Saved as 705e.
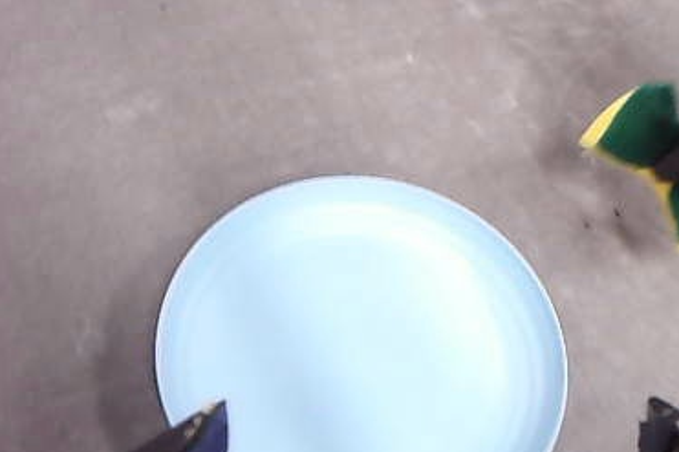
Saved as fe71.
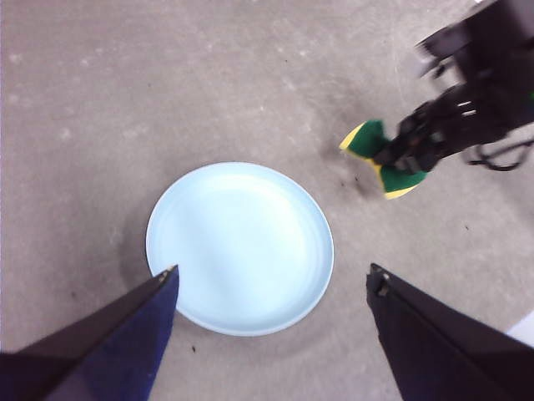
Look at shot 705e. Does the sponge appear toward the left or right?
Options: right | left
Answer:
right
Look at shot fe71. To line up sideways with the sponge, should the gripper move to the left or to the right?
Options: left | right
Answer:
right
